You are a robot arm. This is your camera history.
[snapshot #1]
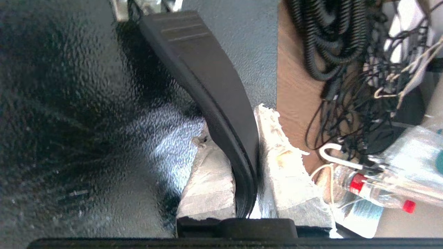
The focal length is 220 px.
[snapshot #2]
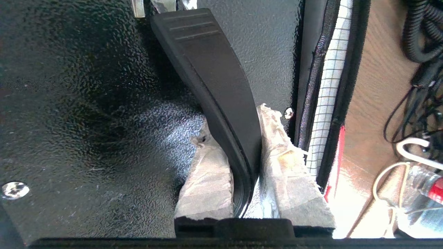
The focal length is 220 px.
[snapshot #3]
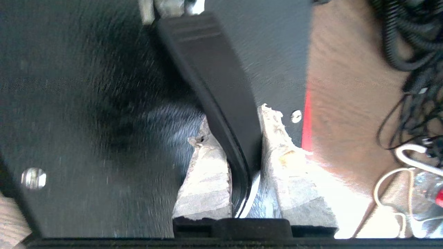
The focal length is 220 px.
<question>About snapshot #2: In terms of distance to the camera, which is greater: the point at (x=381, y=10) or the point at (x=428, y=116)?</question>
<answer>point at (x=428, y=116)</answer>
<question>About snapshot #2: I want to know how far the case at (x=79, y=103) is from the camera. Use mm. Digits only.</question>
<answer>213</answer>
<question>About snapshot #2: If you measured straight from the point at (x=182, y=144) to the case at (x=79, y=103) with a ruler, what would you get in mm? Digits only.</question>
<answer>125</answer>
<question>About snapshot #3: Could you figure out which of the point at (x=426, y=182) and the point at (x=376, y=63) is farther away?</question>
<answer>point at (x=426, y=182)</answer>
